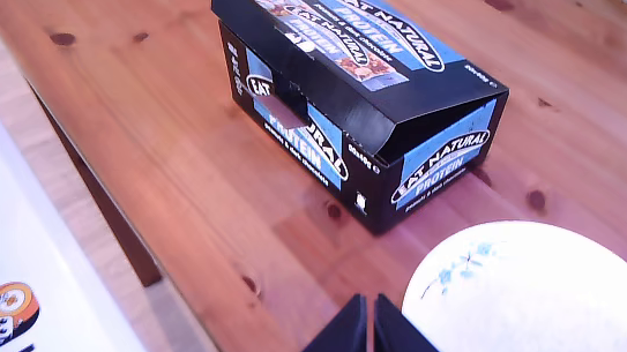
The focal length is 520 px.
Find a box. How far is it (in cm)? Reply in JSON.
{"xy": [382, 111], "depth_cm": 36.1}
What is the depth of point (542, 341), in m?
0.391
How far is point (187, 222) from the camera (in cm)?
44.8
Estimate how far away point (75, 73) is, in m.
0.566
